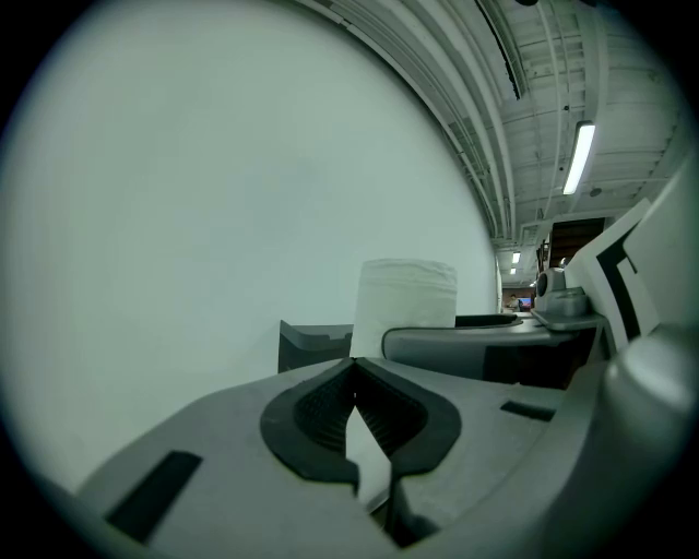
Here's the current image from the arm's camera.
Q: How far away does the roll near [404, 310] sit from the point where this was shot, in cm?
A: about 10.4 cm
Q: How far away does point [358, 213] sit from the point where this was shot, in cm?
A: about 36.8 cm
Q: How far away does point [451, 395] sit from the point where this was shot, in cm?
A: about 5.5 cm
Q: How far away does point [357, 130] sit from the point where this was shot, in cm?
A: about 38.0 cm
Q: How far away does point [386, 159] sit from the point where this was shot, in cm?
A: about 45.8 cm
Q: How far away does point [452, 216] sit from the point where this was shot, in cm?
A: about 89.2 cm
